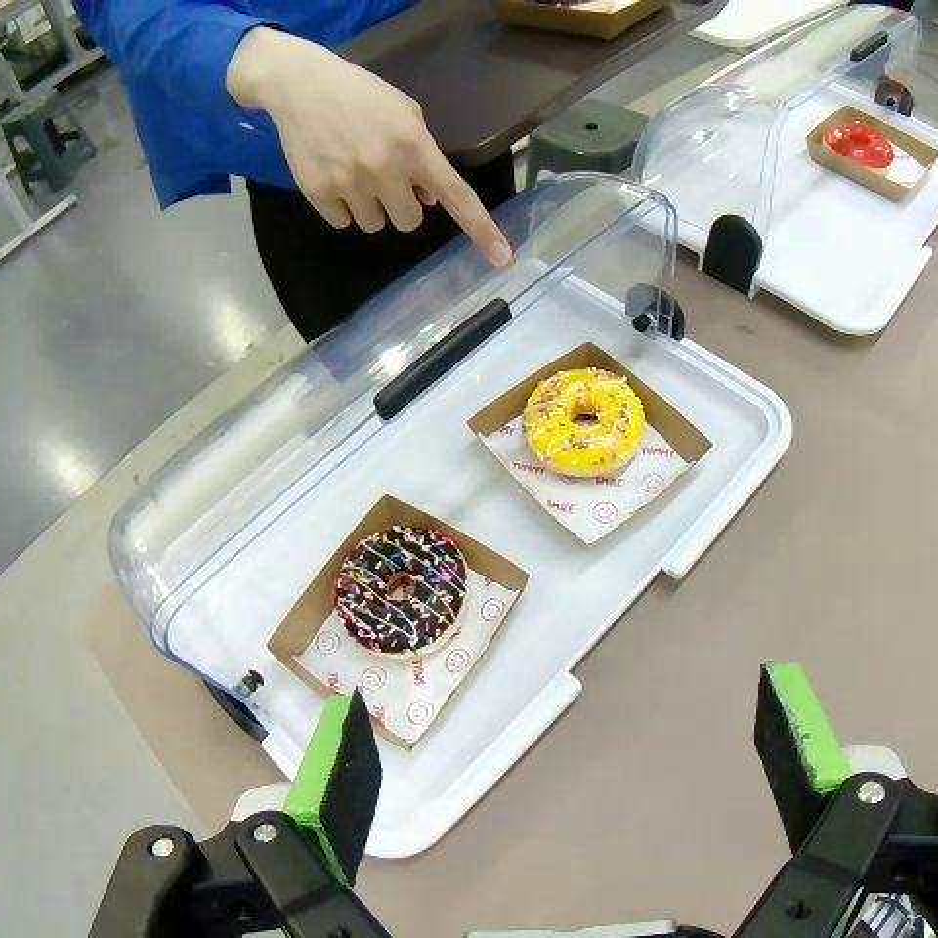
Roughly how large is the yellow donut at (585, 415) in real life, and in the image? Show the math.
Actual size ≈ 9.0 cm
Opposite edges: (524, 423), (643, 423)
Size in pixels = 643 - 524 = 119 px
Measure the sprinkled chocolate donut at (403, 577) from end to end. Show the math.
Actual size ≈ 8.7 cm
Opposite edges: (392, 653), (407, 528)
Size in pixels = sqrt((407 - 392)^2 + (653 - 528)^2) = 126 px
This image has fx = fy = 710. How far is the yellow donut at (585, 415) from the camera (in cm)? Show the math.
Distance from the camera = focal length * actual size / size in pixels = 710 * 9.0 / 119 = 53.7 cm
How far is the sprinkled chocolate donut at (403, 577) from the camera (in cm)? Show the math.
Distance from the camera = focal length * actual size / size in pixels = 710 * 8.7 / 126 = 49.0 cm
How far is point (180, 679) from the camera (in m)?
0.482
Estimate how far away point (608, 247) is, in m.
0.478
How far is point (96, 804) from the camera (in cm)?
120.6
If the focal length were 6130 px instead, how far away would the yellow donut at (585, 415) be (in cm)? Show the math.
Distance from the camera = focal length * actual size / size in pixels = 6130 * 9.0 / 119 = 463.6 cm
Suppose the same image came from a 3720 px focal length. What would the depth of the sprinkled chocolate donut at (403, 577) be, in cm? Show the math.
Distance from the camera = focal length * actual size / size in pixels = 3720 * 8.7 / 126 = 256.9 cm
